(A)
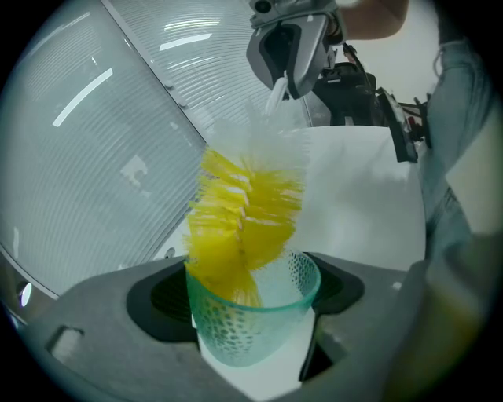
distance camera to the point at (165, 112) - 32.9 centimetres.
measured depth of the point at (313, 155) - 31.9 centimetres.
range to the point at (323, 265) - 6.4 centimetres.
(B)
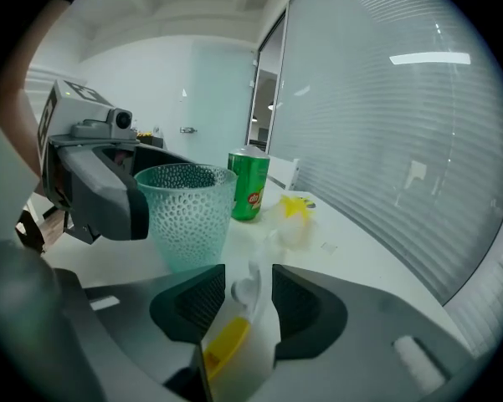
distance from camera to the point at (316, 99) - 45.1 centimetres.
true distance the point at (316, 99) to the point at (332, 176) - 37.2 centimetres.
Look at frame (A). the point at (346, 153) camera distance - 26.1 centimetres.
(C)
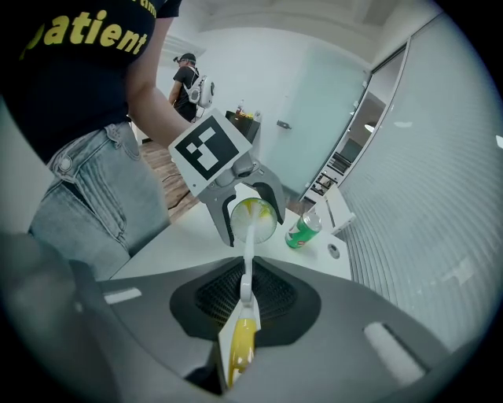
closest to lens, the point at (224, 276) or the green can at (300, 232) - The point at (224, 276).
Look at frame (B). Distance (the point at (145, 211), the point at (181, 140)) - 194.5 centimetres.
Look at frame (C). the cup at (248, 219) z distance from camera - 17.7 centimetres.
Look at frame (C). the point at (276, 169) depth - 203.0 centimetres.
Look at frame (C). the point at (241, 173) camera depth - 15.5 centimetres.
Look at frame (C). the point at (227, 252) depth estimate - 27.6 centimetres.
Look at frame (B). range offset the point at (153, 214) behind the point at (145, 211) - 2.3 centimetres.
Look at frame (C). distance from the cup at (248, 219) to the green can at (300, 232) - 19.3 centimetres.
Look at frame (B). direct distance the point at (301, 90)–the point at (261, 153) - 67.3 centimetres.
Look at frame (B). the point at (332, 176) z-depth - 41.9 centimetres.
